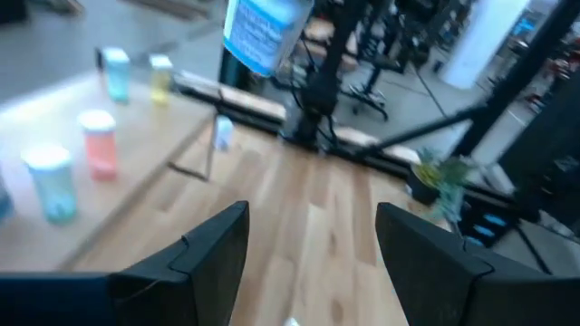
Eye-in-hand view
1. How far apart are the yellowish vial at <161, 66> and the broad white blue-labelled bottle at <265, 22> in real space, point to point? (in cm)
25.4 centimetres
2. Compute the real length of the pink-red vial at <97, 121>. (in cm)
7.0 centimetres
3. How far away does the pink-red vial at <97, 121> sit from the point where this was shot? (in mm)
264 millimetres
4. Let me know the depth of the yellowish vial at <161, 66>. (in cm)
40.4 centimetres
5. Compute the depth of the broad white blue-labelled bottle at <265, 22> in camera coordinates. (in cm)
20.9 centimetres
